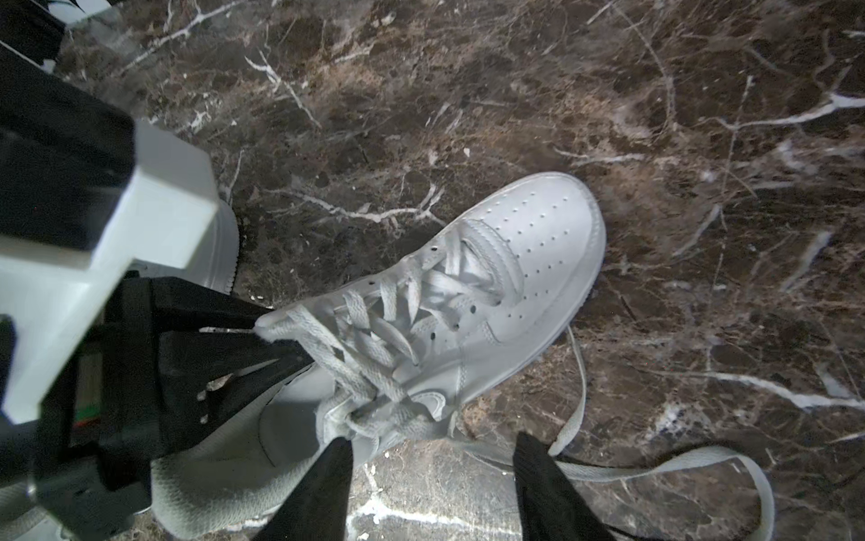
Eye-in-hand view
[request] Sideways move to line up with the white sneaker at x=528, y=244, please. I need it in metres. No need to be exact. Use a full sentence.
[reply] The left-right offset of the white sneaker at x=528, y=244 with respect to the end effector is 0.06 m to the right.
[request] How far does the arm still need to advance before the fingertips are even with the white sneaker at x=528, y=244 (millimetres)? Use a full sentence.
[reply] Counting only the direction the gripper points, the white sneaker at x=528, y=244 is ahead of the jaw tips by 99 mm.
